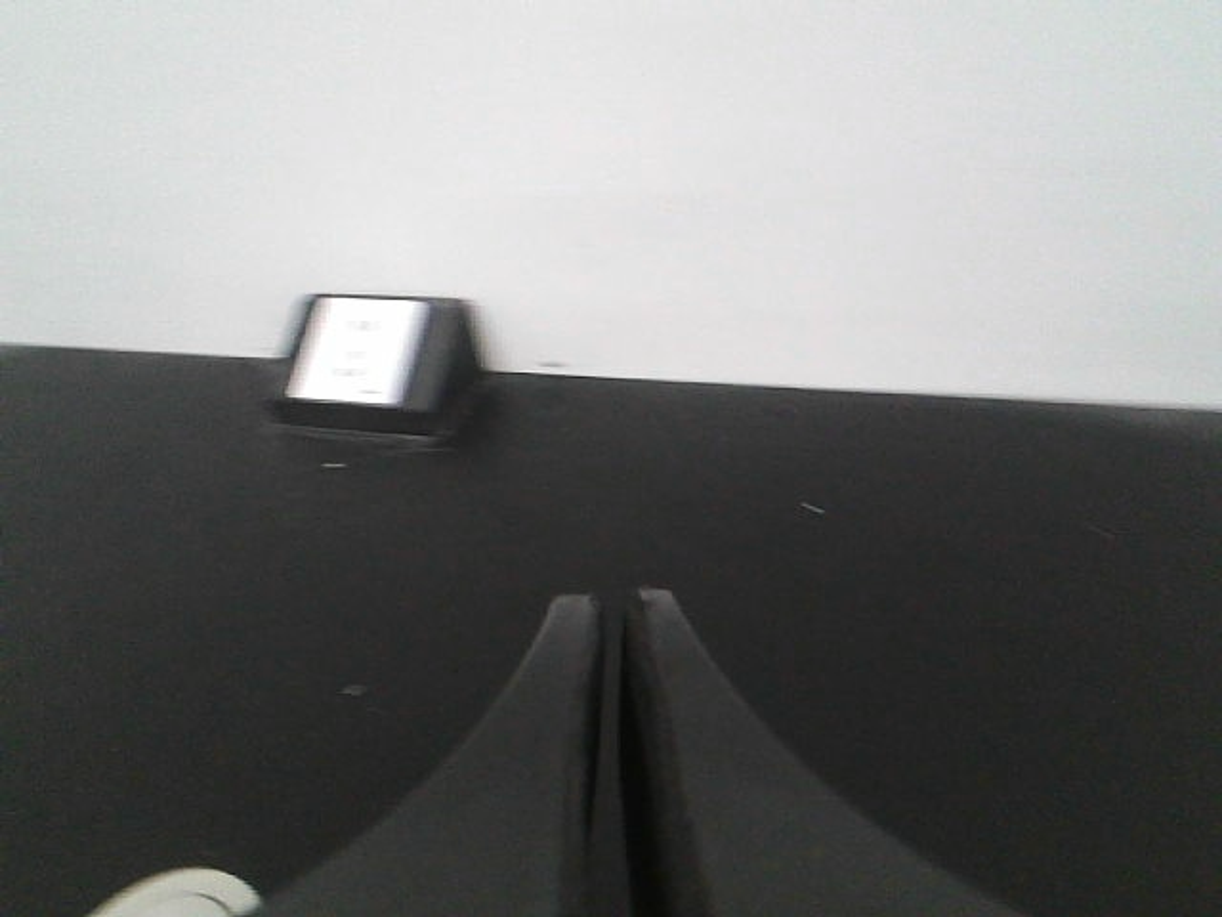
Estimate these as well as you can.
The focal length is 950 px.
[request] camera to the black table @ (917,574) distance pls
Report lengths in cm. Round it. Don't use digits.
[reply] Fifty-four centimetres.
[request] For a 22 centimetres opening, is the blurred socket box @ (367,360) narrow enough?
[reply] Yes.
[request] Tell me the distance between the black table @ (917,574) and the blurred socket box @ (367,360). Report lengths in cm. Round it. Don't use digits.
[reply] Forty-three centimetres.
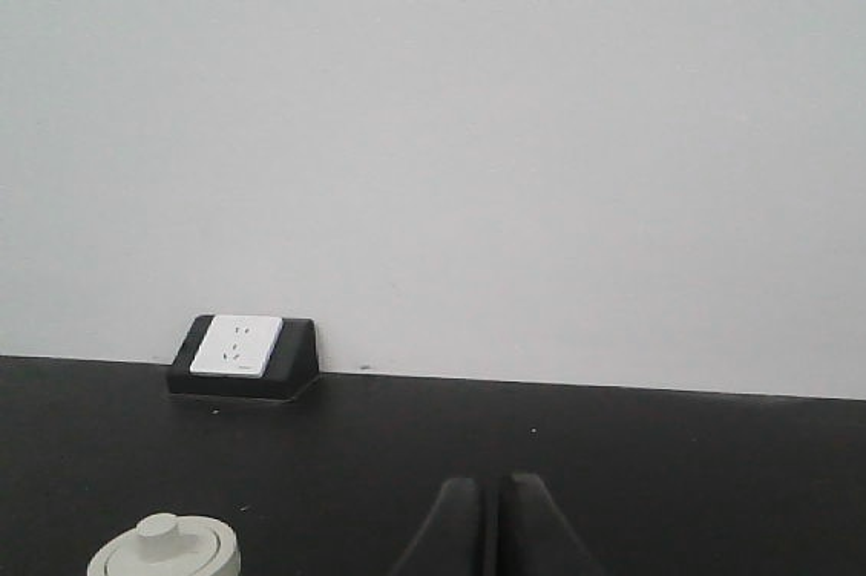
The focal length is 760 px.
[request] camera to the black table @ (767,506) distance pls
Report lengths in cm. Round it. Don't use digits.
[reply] Sixty-four centimetres.
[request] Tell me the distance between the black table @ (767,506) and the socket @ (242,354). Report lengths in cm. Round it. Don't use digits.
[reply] Fifty-eight centimetres.
